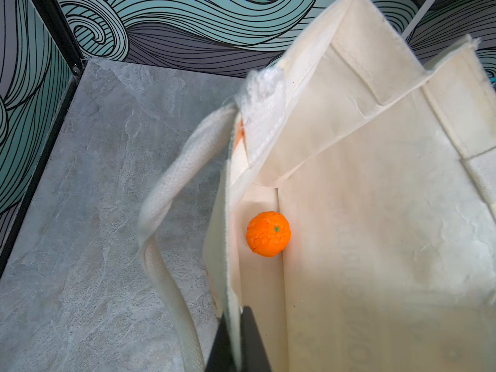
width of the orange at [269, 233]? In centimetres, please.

7.1

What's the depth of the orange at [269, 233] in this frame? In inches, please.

12.7

